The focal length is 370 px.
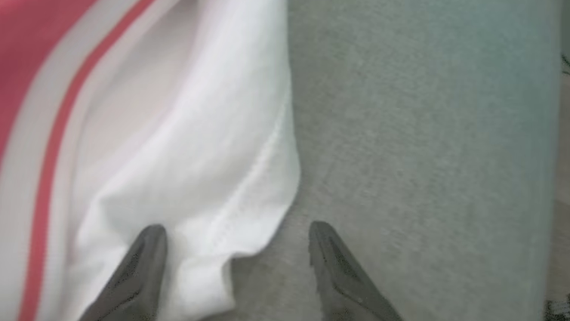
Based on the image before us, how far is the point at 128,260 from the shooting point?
8.1 cm

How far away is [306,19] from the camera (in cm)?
19.0

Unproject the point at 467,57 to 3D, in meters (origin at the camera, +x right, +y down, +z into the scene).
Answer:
(0.088, -0.049, 0.198)

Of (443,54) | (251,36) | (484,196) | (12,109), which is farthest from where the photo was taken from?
(443,54)

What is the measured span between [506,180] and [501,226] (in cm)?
2.3

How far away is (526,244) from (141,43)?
0.159 m

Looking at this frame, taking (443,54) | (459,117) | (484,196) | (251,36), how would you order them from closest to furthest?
(251,36) < (484,196) < (459,117) < (443,54)

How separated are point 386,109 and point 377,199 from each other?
4.6cm

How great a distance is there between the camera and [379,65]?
18.3cm

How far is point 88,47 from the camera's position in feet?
0.372

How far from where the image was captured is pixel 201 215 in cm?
10.7

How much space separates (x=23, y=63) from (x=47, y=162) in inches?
1.15

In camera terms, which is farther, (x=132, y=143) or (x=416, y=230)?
(x=416, y=230)

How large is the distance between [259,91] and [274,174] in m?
0.026

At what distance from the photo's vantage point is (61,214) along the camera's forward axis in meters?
0.094

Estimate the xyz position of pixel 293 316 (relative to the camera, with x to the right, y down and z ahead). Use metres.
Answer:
(0.003, 0.047, 0.108)

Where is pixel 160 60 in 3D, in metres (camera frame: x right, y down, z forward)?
(-0.044, -0.035, 0.129)

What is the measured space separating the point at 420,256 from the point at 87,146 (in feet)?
0.381

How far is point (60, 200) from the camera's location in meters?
0.095

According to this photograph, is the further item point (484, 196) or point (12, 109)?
point (484, 196)

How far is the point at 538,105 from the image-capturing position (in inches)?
7.34

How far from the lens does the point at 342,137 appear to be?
0.154m

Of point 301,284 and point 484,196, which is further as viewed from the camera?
point 484,196
